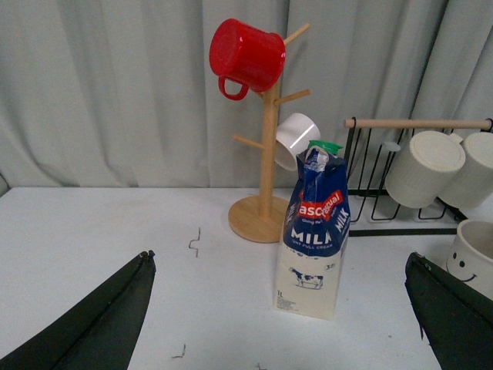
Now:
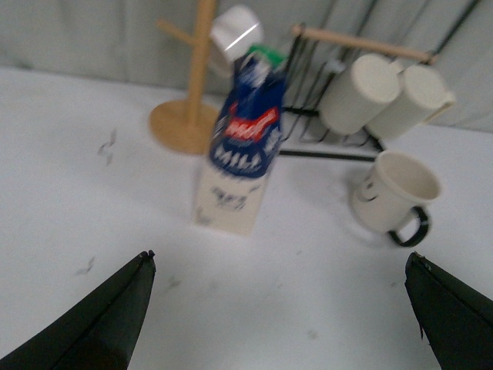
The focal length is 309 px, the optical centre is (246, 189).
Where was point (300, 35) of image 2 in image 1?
[354, 127]
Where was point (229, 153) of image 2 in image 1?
[301, 234]
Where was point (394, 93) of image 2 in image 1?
[460, 162]
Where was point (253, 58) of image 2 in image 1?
[313, 150]
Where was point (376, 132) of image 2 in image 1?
[450, 202]
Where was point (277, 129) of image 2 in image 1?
[344, 209]
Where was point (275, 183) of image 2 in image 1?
[352, 263]
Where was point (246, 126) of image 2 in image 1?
[314, 208]
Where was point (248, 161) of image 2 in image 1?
[319, 240]
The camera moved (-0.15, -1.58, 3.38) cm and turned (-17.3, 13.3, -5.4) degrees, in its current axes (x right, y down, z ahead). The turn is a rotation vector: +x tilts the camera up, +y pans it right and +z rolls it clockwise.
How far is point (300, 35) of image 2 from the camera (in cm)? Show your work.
Same point in image 1: (354, 127)
Lens distortion: small
With the camera's turn undone = (354, 127) rotated by (17.3, -13.3, 5.4) degrees = (295, 35)
Parallax in x = 295 − 300 = -5 px, too small to triangulate
Depth ≈ 41.7 cm
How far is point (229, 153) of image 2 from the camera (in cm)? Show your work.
Same point in image 1: (301, 234)
Lens distortion: small
With the camera's turn undone = (301, 234) rotated by (17.3, -13.3, 5.4) degrees = (228, 141)
Parallax in y = 141 − 153 = -12 px
Pixels from centre = 141 − 189 = -48 px
Depth = (focal length × move down − pixels from centre × move ahead) / parallax = (309 × (-1.58) − (-48) × 3.38) / (-12) = (-488.22 − (-162.24)) / (-12) = -325.98 / (-12) = 27.2 cm
